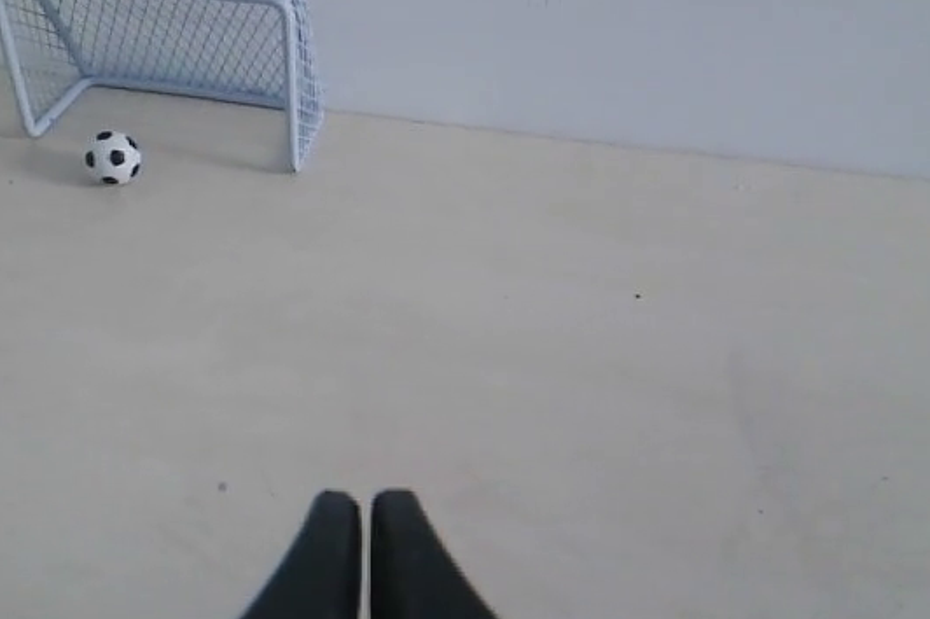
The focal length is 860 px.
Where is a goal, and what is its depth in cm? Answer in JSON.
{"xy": [156, 44], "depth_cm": 63.9}
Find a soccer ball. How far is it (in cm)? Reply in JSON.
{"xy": [112, 158], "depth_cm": 57.3}
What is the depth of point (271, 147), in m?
0.619
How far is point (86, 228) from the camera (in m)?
0.546
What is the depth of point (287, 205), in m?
0.569
